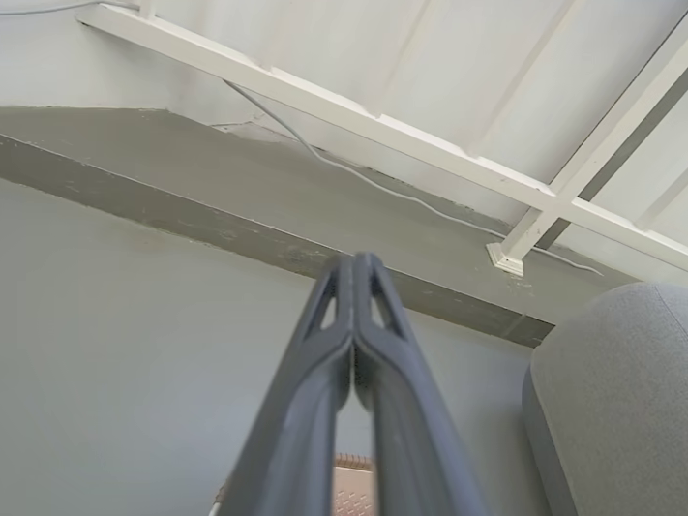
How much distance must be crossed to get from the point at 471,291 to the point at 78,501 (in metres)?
0.627

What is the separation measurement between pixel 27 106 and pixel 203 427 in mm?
534

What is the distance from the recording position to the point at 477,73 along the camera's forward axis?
0.916m

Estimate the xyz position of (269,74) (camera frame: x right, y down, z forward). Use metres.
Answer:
(-0.112, -0.273, 0.694)

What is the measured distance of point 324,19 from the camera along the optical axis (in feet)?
2.802

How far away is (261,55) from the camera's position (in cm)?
68.3

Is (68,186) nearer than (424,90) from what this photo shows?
Yes

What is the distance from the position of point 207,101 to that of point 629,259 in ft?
3.377

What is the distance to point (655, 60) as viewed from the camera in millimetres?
717

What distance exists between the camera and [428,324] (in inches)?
32.14

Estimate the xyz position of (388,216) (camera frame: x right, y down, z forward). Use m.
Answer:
(0.082, -0.078, 0.893)

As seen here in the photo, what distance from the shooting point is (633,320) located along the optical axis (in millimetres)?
565

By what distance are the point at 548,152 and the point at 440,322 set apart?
1.589 ft

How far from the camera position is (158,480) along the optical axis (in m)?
0.471

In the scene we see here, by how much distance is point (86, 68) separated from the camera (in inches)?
27.10

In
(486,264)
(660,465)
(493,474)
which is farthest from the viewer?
(486,264)

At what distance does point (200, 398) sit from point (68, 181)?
1.205 feet

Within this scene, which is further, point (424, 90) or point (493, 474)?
point (424, 90)

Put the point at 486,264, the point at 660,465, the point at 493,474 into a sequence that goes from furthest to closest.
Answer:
the point at 486,264 > the point at 493,474 > the point at 660,465

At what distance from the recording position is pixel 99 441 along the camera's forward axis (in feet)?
1.545

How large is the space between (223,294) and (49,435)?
27.6 centimetres

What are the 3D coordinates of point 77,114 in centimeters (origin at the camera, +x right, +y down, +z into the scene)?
(-41.4, -22.2, 71.5)

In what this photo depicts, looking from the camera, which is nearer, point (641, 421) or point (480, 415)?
point (641, 421)
